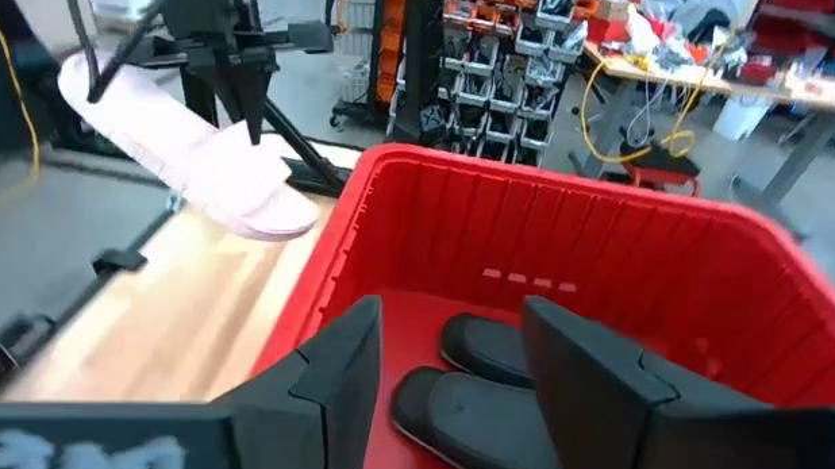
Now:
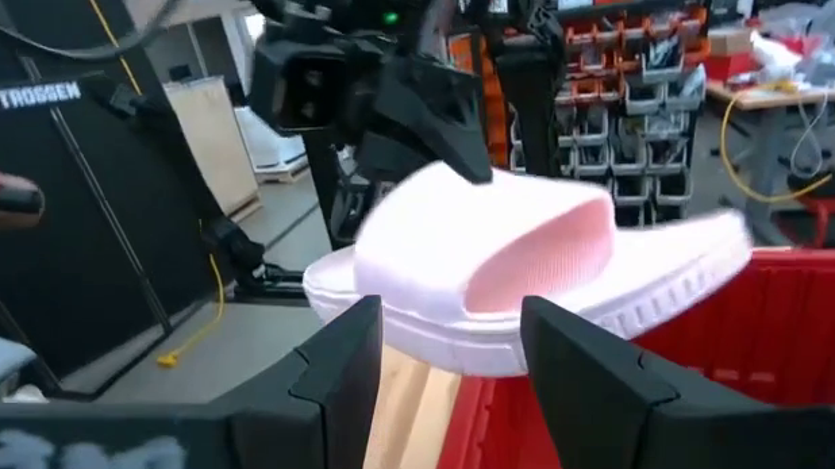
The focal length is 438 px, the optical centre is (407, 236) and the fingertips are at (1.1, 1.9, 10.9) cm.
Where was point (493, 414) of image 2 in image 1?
[339, 284]
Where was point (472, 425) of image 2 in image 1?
[316, 293]
